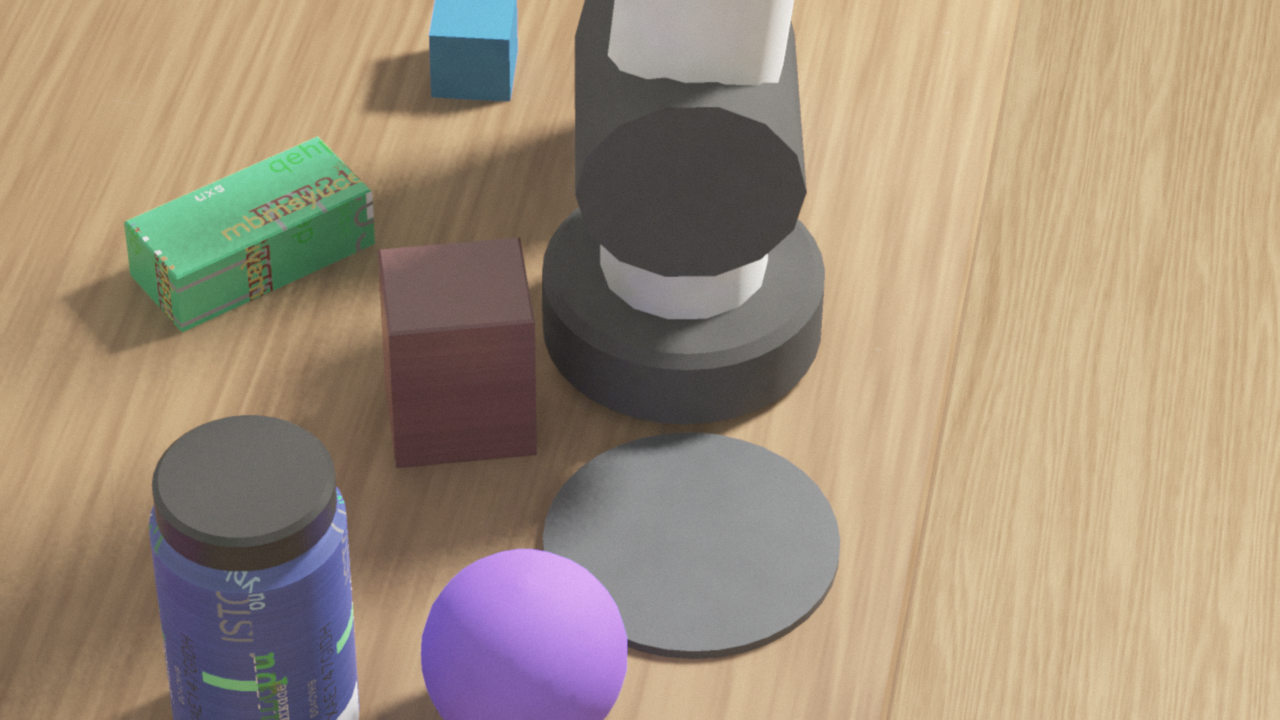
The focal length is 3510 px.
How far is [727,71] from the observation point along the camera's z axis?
1.163 metres

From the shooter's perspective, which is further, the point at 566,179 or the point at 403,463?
the point at 566,179

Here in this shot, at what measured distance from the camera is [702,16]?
3.760ft

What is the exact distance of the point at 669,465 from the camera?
123.3 cm

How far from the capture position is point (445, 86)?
54.18 inches

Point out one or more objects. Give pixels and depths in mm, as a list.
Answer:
- coaster (699, 541): 1207 mm
- jar (253, 574): 1062 mm

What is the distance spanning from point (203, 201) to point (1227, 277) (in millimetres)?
1145

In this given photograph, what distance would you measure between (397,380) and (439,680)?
13.4 centimetres

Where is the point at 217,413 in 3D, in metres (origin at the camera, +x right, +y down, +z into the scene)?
(-0.151, 0.019, 1.254)

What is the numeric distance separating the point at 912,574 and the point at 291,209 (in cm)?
27.0

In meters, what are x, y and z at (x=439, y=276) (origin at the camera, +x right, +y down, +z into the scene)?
(-0.069, -0.029, 1.209)

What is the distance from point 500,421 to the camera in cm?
122.5

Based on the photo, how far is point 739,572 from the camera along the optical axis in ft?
3.926

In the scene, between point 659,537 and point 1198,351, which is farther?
point 1198,351

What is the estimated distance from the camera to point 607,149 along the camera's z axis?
1169mm

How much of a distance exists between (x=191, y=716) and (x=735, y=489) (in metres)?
0.218

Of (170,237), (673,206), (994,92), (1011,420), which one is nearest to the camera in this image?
(673,206)

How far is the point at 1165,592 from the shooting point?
2.101 metres
